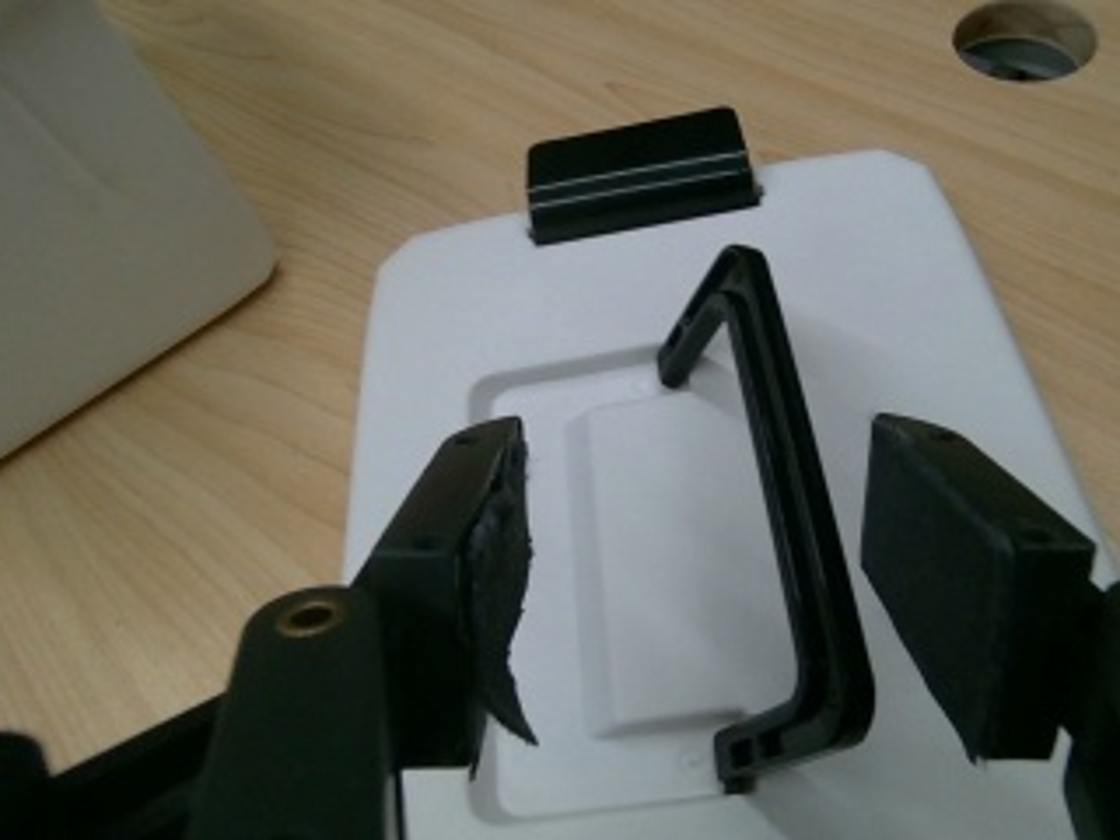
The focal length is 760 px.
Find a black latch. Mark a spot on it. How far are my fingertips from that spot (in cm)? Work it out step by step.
Where the fingertips would meet: pixel (695, 478), depth: about 11.2 cm
Black latch: pixel (642, 169), depth: about 22.1 cm
Forward = object depth - fingertip depth = 22.1 - 11.2 = 10.9 cm
Right of the fingertips: about -0.7 cm
Down from the fingertips: about -8.2 cm
Distance = sqrt(forward^2 + right^2 + down^2) = sqrt(10.9^2 + (-0.7)^2 + (-8.2)^2) = 13.7 cm
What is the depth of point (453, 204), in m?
0.28
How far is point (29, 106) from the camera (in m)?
0.19
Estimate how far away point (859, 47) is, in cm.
29.5
